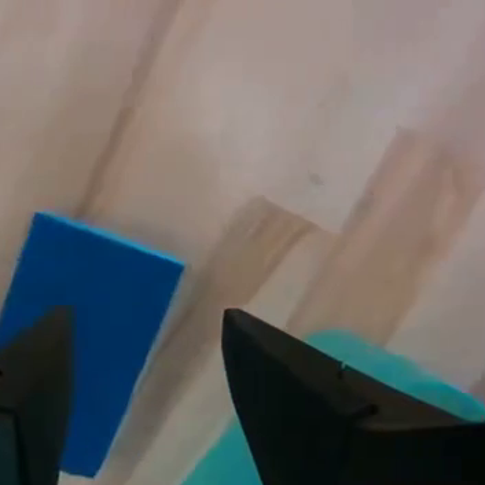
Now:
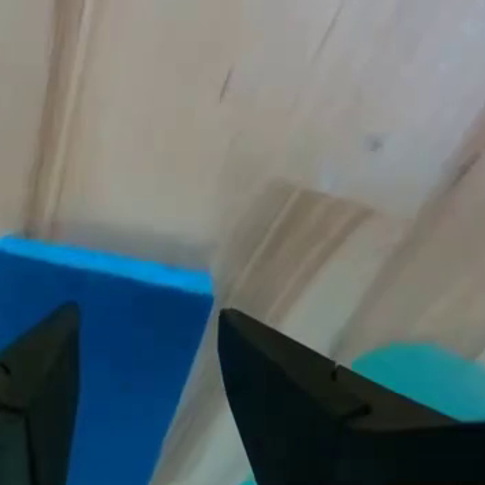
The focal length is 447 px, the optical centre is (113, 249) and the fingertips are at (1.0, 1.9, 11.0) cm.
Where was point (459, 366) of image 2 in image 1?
[373, 351]
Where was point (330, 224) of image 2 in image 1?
[286, 232]
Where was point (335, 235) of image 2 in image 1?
[289, 240]
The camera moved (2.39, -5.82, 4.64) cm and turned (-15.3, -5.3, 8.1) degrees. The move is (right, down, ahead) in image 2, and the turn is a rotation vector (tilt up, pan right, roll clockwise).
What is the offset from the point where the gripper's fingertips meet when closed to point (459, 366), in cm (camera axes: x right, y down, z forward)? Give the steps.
In image 1: (373, 351)
Lens distortion: small
With the camera's turn undone = (373, 351) rotated by (15.3, 5.3, -8.1) degrees = (431, 191)
Shift in y = 191 − 366 = -175 px
Pixels from centre = 191 − 249 = -58 px
Depth = (focal length × move down − pixels from centre × move ahead) / shift = (447 × (-5.82) − (-58) × 4.64) / (-175) = (-2601.54 − (-269.12)) / (-175) = -2332.42 / (-175) = 13.3 cm
Right of the camera ≈ 10.5 cm
Down from the camera ≈ 3.5 cm
From the fingertips = (right, down, depth) − fingertips = (10.5, 3.5, 13.3) − (1.0, 1.9, 11.0) = (9.5, 1.6, 2.3) cm
Between the fingers? no
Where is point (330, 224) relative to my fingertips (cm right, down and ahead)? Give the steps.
In image 1: (286, 232)
Lens distortion: small
With the camera's turn undone = (286, 232) rotated by (15.3, 5.3, -8.1) degrees = (334, 75)
Shift in y = 75 − 224 = -149 px
Pixels from centre = 75 − 249 = -174 px
Depth = (focal length × move down − pixels from centre × move ahead) / shift = (447 × (-5.82) − (-174) × 4.64) / (-149) = (-2601.54 − (-807.36)) / (-149) = -1794.18 / (-149) = 12.0 cm
Right of the camera = (x − centre x) × depth / focal length = (330 − 113) × 12.0 / 447 = 5.8 cm
Down from the camera = (y − centre y) × depth / focal length = (224 − 249) × 12.0 / 447 = -0.7 cm
From the fingertips = (right, down, depth) − fingertips = (5.8, -0.7, 12.0) − (1.0, 1.9, 11.0) = (4.8, -2.6, 1.0) cm
Between the fingers? no
